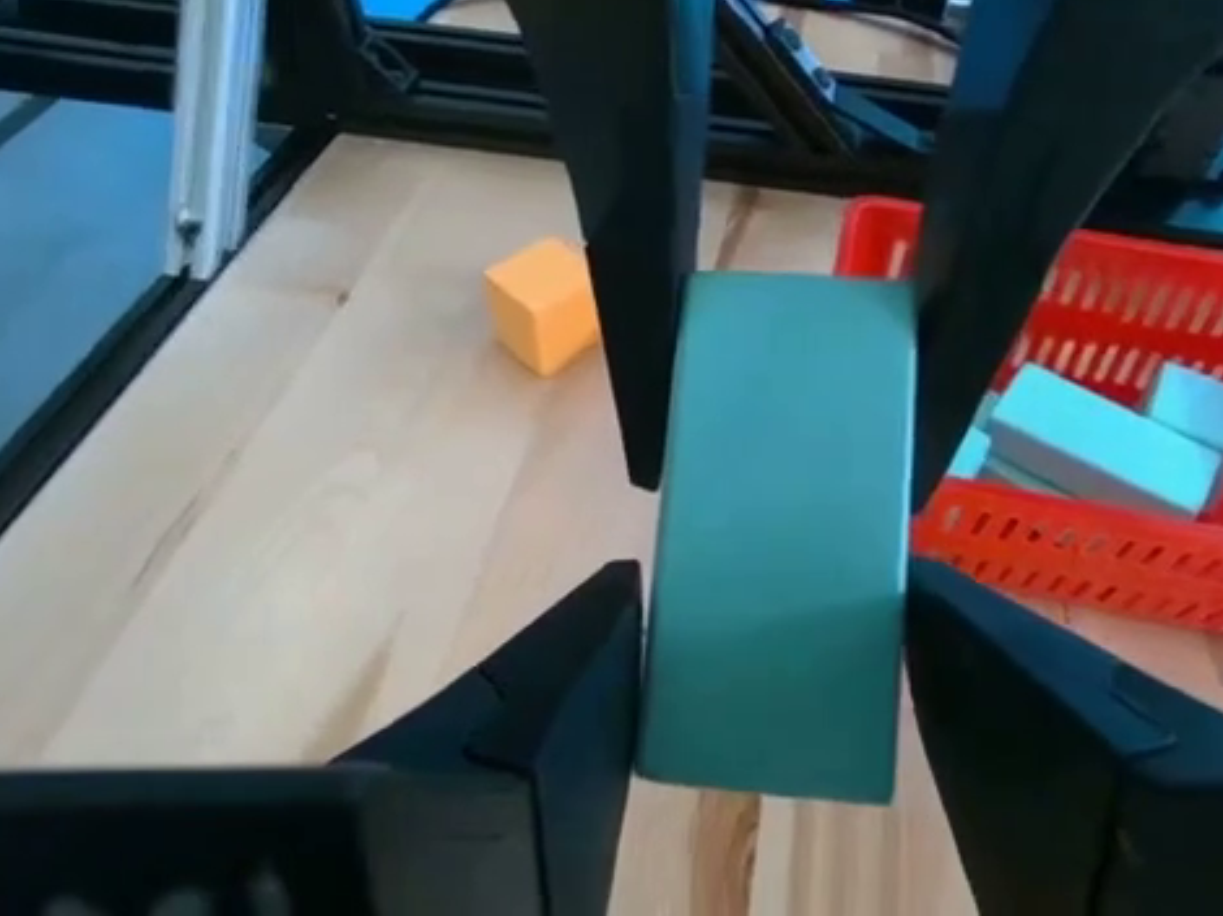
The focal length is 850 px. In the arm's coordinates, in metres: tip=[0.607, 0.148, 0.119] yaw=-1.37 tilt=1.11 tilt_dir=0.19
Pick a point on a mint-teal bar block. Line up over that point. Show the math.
Mint-teal bar block: pixel (784, 485)
Going straight down, the gripper lands at: (782, 593)
Offset right in the picture ≈ -0.002 m
Offset up in the picture ≈ 0.000 m
Picture right, in the arm's axes = (cos(yaw), sin(yaw)) = (cos(-1.37), sin(-1.37)) = (0.199, -0.980)
Picture up, in the arm's axes = (-sin(yaw), cos(yaw)) = (0.980, 0.199)
Move = offset right × picture right + offset up × picture up = -0.002 × (0.199, -0.980) + 0.000 × (0.980, 0.199) = (0.000, 0.002) m
New position = tip + move = (0.607, 0.148) + (0.000, 0.002) = (0.607, 0.150) m
Distance to move = √(0.000² + 0.002²) = 0.002 m
Lined up before moving (within 0.02 m)? 0.002 < 0.02, so yes
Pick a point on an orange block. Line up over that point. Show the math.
Orange block: pixel (542, 308)
Going straight down, the gripper lands at: (782, 593)
Offset right in the picture ≈ -0.061 m
Offset up in the picture ≈ 0.161 m
Picture right, in the arm's axes = (cos(yaw), sin(yaw)) = (cos(-1.37), sin(-1.37)) = (0.199, -0.980)
Picture up, in the arm's axes = (-sin(yaw), cos(yaw)) = (0.980, 0.199)
Move = offset right × picture right + offset up × picture up = -0.061 × (0.199, -0.980) + 0.161 × (0.980, 0.199) = (0.146, 0.092) m
New position = tip + move = (0.607, 0.148) + (0.146, 0.092) = (0.753, 0.240) m
Distance to move = √(0.146² + 0.092²) = 0.173 m
Lined up before moving (within 0.02 m)? 0.173 ≥ 0.02, so no
